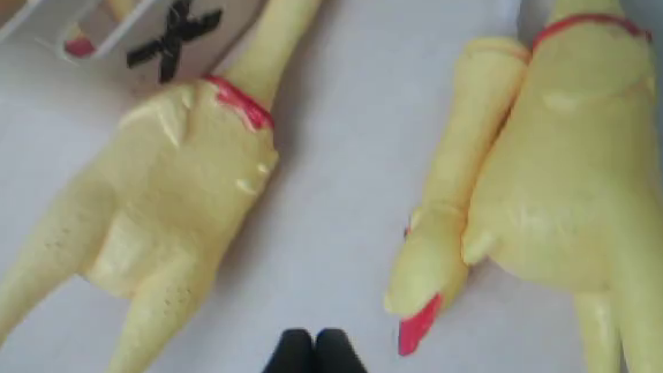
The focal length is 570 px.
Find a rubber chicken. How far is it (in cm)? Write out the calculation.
Location: (145, 223)
Edge pixels: (89, 165), (221, 259)
Apparent span = √((221 - 89)² + (259 - 165)²) = 162 px
Actual span ≈ 8.2 cm
Depth = focal length · actual span / apparent span = 570 · 8.2 / 162 = 28.9 cm
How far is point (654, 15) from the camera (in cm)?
30.3
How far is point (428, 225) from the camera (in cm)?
27.1
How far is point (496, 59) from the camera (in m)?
0.28
